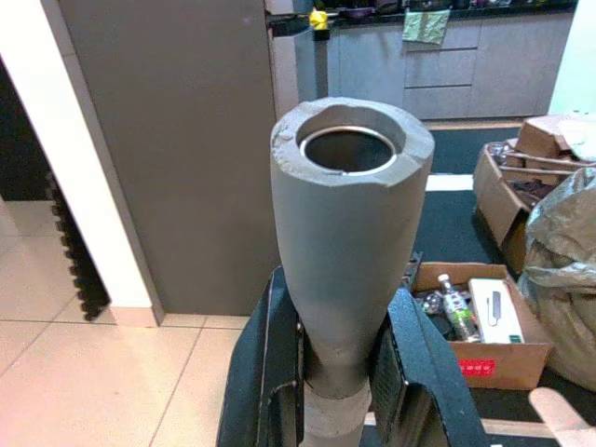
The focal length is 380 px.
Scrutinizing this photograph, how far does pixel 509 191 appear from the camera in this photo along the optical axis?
4.263ft

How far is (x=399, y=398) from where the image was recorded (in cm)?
7.0

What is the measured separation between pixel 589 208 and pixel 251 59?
854 millimetres

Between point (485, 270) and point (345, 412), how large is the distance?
1168mm

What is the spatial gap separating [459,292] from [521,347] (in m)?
0.26

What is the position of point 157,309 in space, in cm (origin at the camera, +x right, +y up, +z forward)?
(-46.3, -30.8, 125.5)

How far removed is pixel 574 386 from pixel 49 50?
150.8cm

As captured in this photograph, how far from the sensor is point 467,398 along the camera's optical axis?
0.07 meters

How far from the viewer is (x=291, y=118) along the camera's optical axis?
0.232ft

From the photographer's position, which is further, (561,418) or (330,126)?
(561,418)

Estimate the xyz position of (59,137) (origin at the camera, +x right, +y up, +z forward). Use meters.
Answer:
(-0.619, 0.207, 0.981)

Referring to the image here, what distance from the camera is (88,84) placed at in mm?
937

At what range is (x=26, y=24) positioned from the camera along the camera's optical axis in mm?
854

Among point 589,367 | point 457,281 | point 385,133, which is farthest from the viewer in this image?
point 457,281

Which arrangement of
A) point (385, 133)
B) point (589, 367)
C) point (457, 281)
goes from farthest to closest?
point (457, 281) > point (589, 367) > point (385, 133)

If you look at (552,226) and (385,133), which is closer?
(385,133)

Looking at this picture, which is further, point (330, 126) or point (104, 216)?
point (104, 216)

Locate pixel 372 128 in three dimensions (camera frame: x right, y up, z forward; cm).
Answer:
(1.4, 1.7, 7.1)

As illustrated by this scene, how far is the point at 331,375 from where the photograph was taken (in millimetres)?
85

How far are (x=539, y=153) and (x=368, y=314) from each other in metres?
1.45

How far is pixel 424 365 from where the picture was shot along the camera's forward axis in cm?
7.0

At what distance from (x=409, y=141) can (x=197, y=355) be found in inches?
47.70

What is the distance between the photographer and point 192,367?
1.11 m
